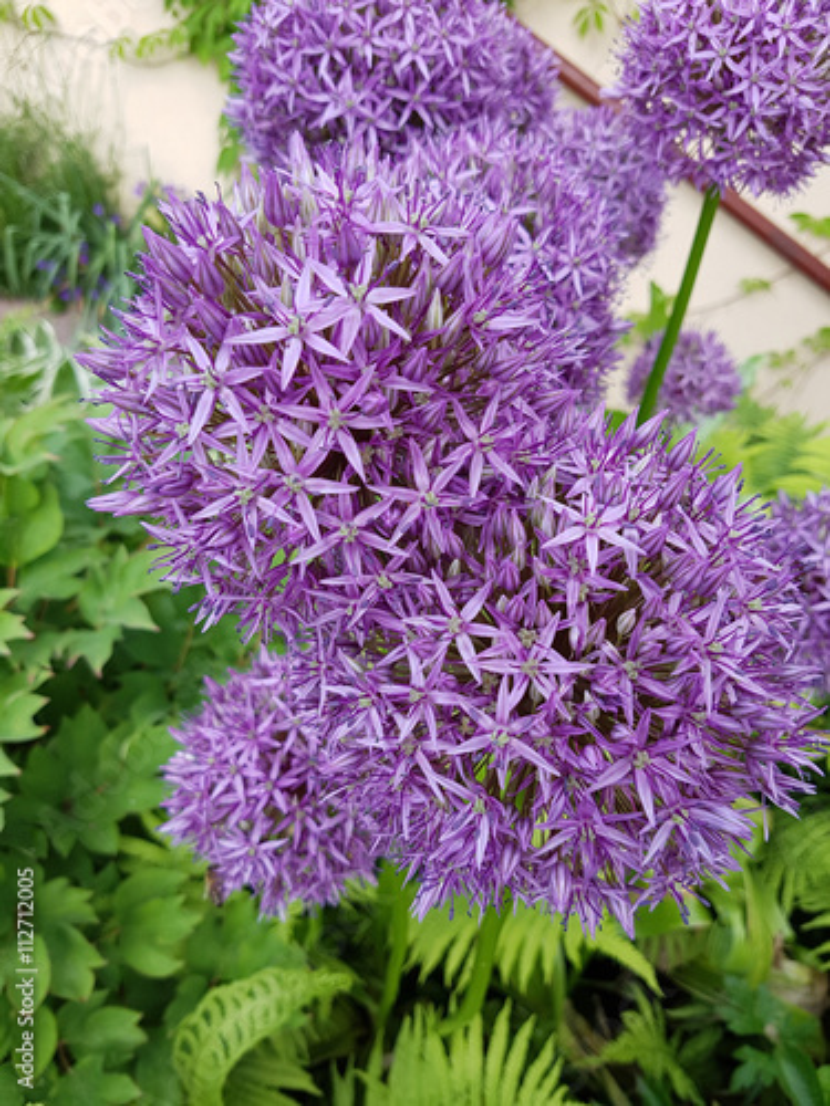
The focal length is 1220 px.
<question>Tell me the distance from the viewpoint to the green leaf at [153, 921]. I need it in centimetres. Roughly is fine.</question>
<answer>~52cm</answer>
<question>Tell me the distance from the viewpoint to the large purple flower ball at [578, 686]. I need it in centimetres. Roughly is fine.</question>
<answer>~34cm</answer>
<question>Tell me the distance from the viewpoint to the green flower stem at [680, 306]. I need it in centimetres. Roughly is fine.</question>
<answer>~50cm</answer>
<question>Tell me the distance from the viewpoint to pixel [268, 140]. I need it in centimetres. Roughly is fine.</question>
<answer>~51cm</answer>
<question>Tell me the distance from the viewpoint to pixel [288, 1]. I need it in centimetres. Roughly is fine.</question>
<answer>~47cm</answer>
